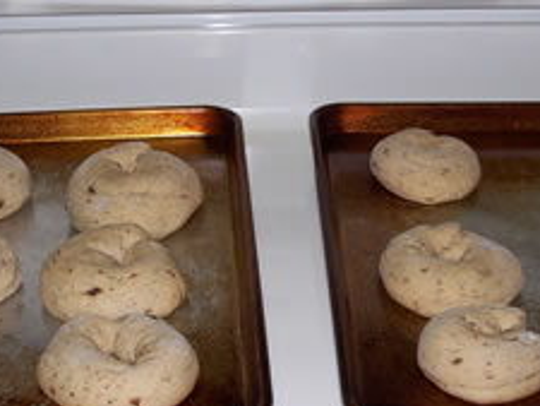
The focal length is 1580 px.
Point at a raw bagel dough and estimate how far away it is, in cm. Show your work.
Location: (118, 366)
Opposite edges: (37, 366), (198, 368)
Apparent size = sqrt((198 - 37)**2 + (368 - 366)**2) = 161 px
True size ~ 10.4 cm
Distance from the camera = focal length * true size / apparent size = 1580 * 10.4 / 161 = 102.1 cm
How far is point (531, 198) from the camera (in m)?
1.270
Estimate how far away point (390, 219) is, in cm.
124.0
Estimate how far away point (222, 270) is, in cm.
117.4
